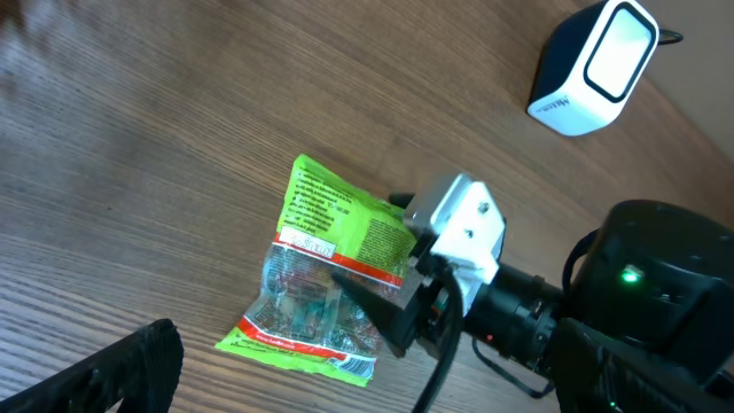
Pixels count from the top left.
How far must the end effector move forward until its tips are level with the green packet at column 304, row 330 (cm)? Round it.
14 cm

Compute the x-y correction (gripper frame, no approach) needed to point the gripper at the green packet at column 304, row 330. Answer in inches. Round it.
left: 2 in, down: 5 in

